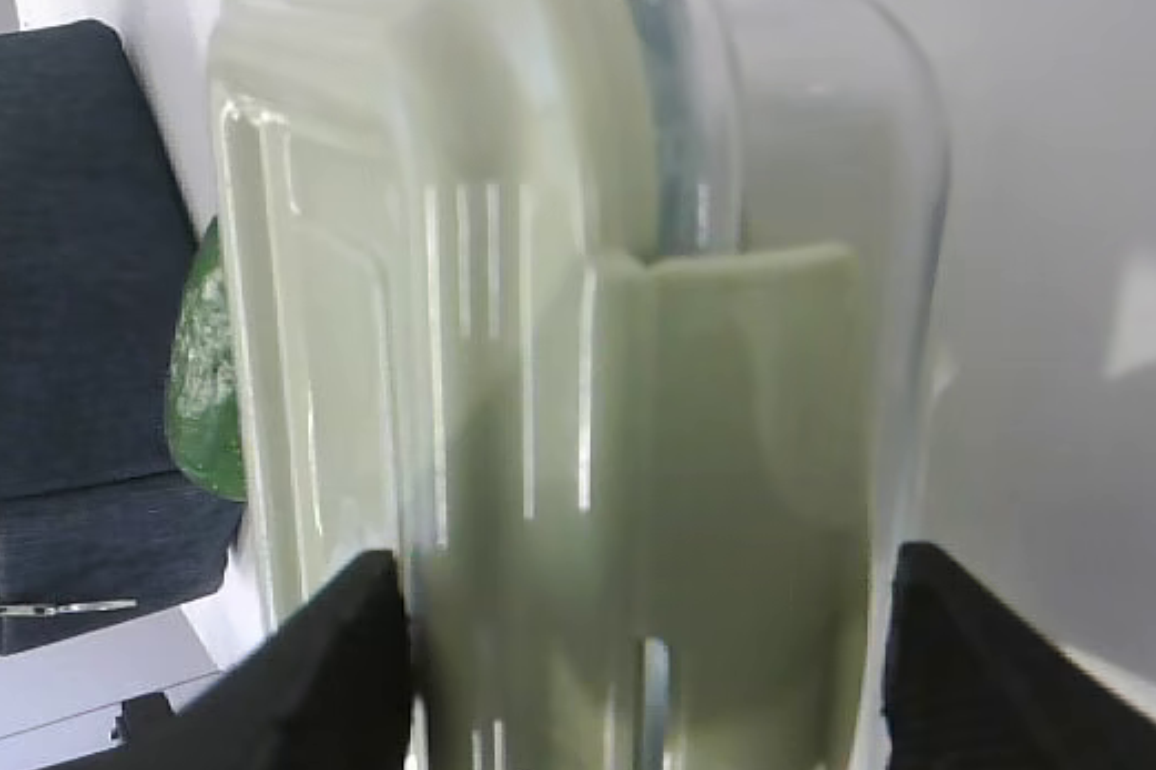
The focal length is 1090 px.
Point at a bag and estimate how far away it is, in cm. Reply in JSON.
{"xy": [65, 509], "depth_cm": 37.1}
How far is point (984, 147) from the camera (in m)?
0.12
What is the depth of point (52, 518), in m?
0.37
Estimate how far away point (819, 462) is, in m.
0.09
